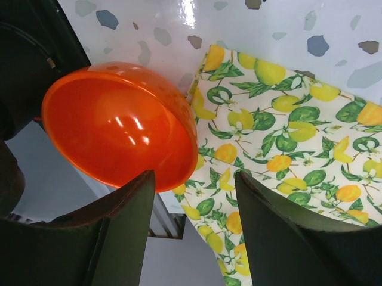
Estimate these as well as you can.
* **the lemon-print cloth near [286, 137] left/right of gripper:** Right
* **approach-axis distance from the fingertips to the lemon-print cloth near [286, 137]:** 57 mm
